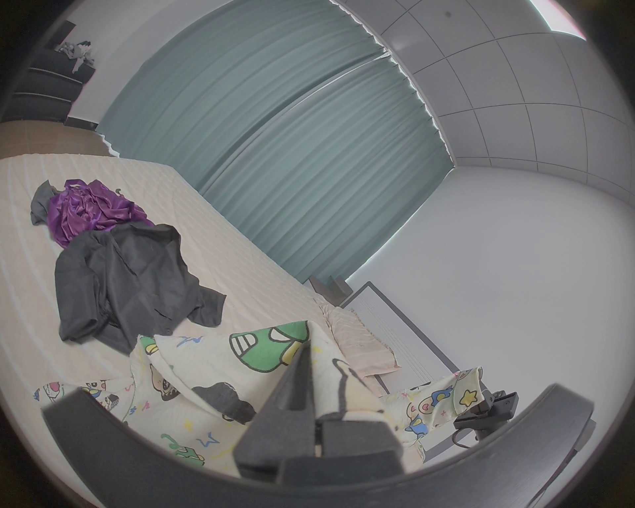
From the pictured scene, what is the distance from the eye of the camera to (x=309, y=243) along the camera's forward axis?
5.712 ft

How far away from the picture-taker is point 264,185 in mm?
1425

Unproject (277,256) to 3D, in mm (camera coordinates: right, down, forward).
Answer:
(-391, 25, 1701)

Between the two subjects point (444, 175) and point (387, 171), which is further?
point (444, 175)

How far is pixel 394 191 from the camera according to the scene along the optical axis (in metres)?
1.76

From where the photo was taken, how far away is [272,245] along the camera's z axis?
164.4 cm

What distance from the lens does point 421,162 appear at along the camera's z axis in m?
1.71

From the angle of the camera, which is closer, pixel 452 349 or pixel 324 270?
pixel 452 349

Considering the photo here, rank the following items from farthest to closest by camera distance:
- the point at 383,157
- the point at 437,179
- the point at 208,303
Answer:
the point at 437,179
the point at 383,157
the point at 208,303

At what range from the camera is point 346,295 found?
69.66 inches

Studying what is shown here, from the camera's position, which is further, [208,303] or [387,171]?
[387,171]

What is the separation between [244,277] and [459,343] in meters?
1.30

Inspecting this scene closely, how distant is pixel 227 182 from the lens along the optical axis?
132.5cm

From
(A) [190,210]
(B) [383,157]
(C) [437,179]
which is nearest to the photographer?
(A) [190,210]

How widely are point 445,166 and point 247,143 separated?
240.9 cm

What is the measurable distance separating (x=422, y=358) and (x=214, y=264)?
129.5 cm

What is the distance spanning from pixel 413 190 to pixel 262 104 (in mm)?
1841

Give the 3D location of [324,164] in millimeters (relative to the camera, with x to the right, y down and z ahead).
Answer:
(72, -836, 1485)

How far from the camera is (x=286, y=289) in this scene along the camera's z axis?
1116 mm

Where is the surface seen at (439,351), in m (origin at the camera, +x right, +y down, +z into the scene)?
(0.772, 0.611, 0.840)

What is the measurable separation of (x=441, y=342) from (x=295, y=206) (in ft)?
5.20

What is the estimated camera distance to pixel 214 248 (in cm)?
74.4

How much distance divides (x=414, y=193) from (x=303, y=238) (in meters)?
1.44
